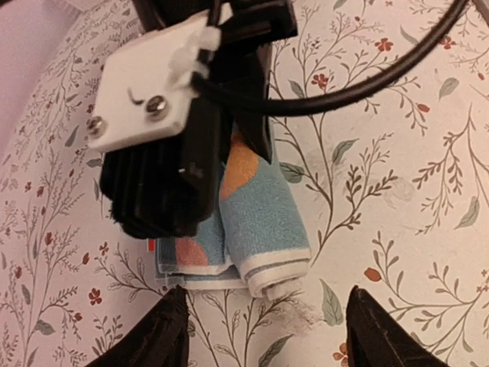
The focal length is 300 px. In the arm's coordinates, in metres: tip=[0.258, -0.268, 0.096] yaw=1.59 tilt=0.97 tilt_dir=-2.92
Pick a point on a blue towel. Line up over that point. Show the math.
Blue towel: at (252, 245)
Spot straight below the gripper: (310, 302)
Error right in the picture ≈ -0.021 m
Error up in the picture ≈ 0.030 m
Picture right, in the arm's axes = (cos(yaw), sin(yaw)) = (cos(1.59), sin(1.59)) = (-0.019, 1.000)
Picture up, in the arm's axes = (-sin(yaw), cos(yaw)) = (-1.000, -0.019)
Move = error right · picture right + error up · picture up = -0.021 · (-0.019, 1.000) + 0.030 · (-1.000, -0.019) = (-0.030, -0.022) m
Target = tip + move = (0.258, -0.268) + (-0.030, -0.022) = (0.228, -0.290) m
Length of the move = √((-0.030)² + (-0.022)²) = 0.037 m
Lined up already (within 0.02 m)? 0.037 ≥ 0.02, so no
